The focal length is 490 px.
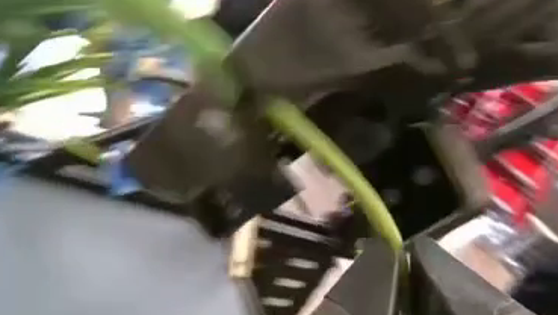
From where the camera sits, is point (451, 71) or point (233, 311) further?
point (233, 311)

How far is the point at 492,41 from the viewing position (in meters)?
0.16

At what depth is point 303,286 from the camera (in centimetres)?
82.0

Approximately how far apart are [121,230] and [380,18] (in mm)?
517

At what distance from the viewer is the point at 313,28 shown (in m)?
0.15

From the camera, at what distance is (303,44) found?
0.14 m

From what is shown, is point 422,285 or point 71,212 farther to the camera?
point 71,212

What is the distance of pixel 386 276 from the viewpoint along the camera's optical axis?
0.08 meters

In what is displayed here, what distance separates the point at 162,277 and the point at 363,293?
1.719ft

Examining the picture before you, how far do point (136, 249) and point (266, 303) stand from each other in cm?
28.4

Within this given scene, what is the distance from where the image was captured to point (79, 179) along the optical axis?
2.083ft

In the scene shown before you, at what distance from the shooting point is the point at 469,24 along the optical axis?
6.44 inches

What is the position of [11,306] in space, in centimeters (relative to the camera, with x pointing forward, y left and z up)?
(43.5, 21.7, -12.3)

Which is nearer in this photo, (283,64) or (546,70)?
(283,64)

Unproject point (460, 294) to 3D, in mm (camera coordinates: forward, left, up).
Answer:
(72, -28, -21)

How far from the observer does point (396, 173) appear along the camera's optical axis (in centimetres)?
21.3

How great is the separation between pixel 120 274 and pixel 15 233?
0.337 feet
